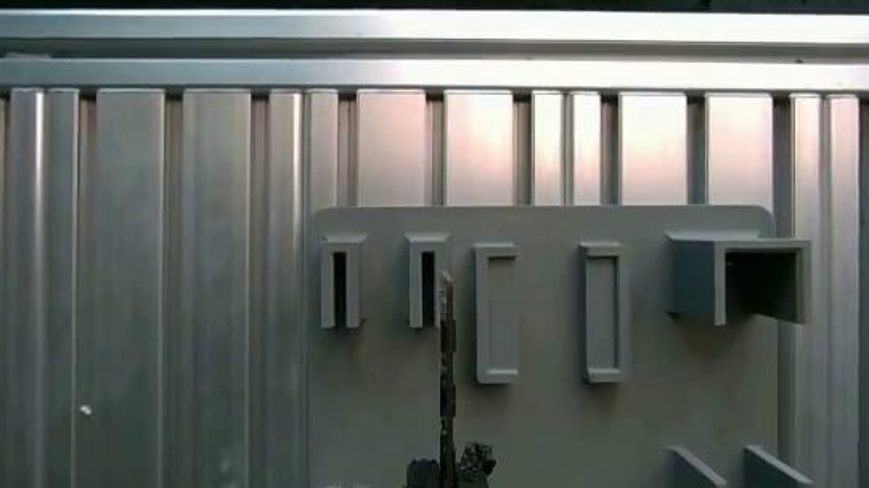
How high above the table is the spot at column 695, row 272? Its height is 3 cm.
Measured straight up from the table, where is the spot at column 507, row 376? It's 2 cm up.
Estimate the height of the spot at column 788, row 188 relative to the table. Its height is 0 cm.
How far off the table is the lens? The camera is at 29 cm.
